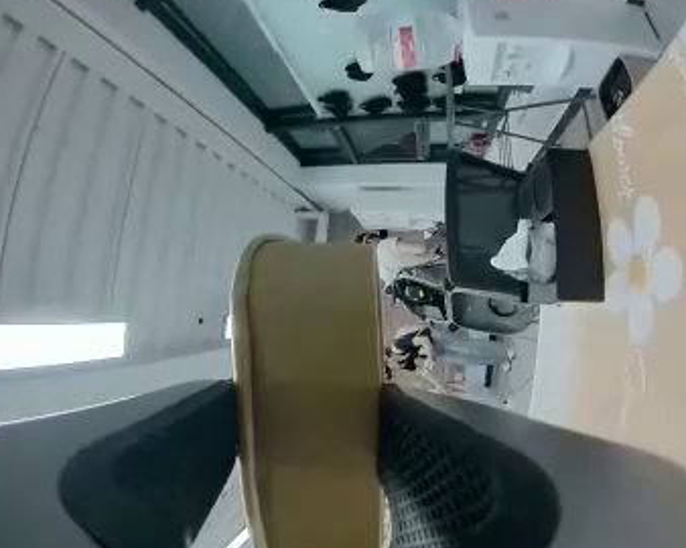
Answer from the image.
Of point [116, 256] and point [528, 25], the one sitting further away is point [116, 256].
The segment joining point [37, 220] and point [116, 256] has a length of 0.75 m.
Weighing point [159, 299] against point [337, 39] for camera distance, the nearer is point [337, 39].
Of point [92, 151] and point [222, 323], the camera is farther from point [222, 323].
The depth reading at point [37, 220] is 1.50 m.
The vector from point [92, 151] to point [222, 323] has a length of 2.55 m.
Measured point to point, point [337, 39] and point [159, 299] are 2.92 m apart.
